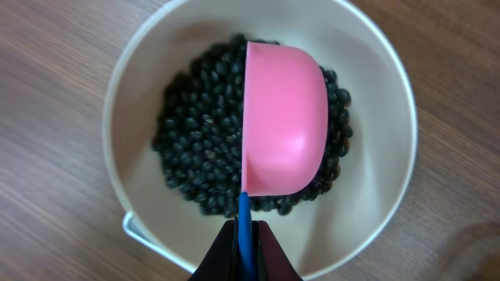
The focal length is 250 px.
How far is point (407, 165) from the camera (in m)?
0.129
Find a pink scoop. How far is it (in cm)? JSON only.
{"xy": [285, 104], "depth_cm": 10.7}
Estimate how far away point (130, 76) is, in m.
0.147
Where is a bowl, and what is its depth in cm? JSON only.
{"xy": [332, 225], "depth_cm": 16.3}
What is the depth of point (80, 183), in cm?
26.6
